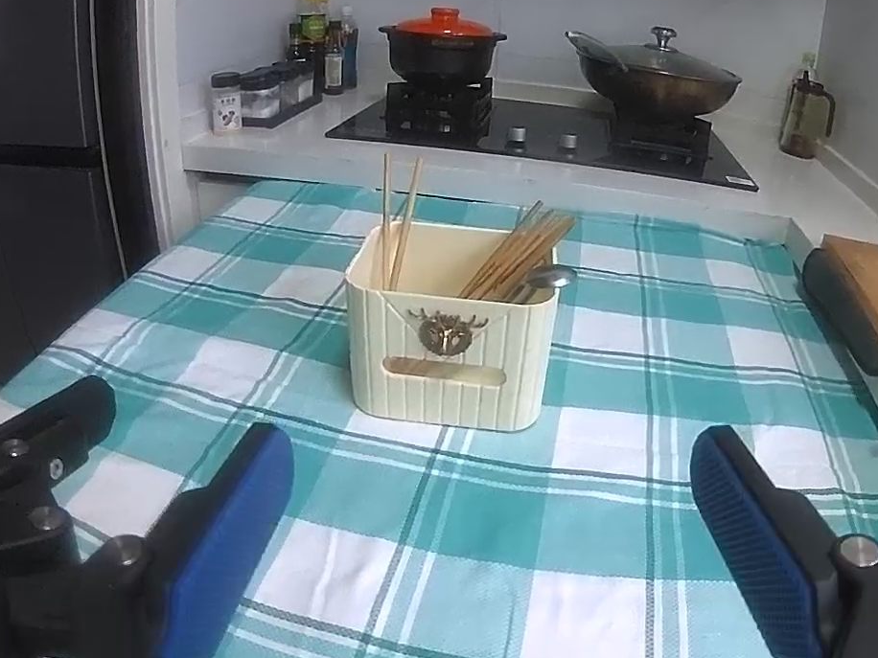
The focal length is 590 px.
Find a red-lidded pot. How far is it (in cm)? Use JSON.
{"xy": [443, 50], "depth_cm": 103.5}
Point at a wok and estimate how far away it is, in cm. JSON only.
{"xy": [656, 84], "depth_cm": 94.9}
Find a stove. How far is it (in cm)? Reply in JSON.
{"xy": [470, 119], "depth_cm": 110.1}
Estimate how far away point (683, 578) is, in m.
0.35
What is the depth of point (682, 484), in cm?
42.8
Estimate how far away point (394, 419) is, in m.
0.48
